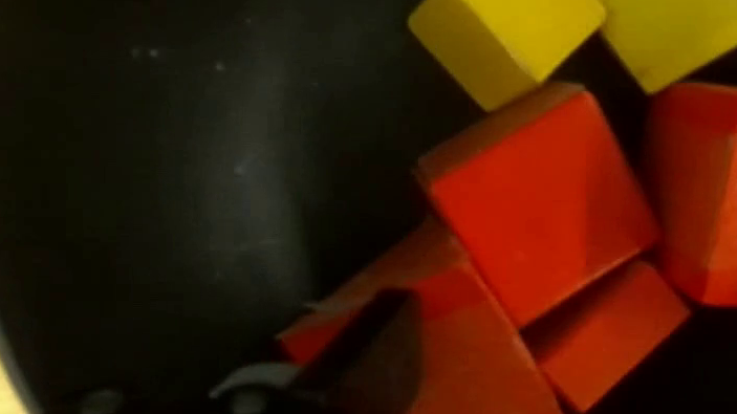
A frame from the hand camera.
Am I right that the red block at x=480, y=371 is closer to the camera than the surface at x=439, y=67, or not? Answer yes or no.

Yes

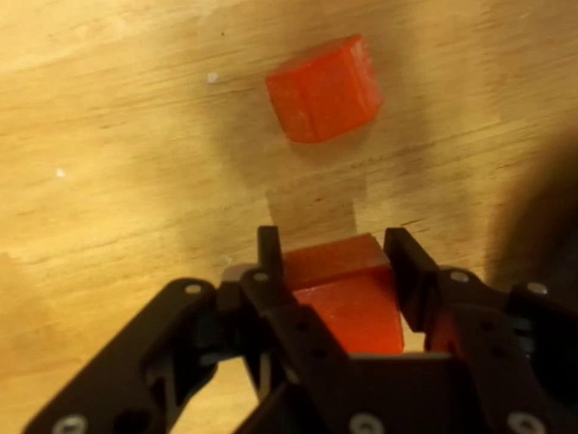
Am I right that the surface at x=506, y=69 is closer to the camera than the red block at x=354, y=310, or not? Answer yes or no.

No

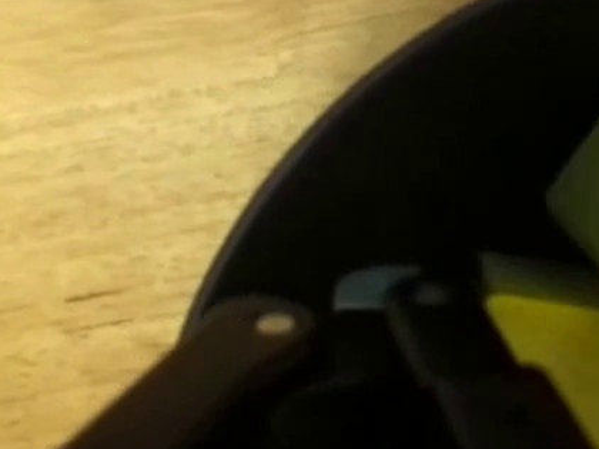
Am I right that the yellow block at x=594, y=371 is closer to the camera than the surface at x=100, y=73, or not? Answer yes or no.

Yes

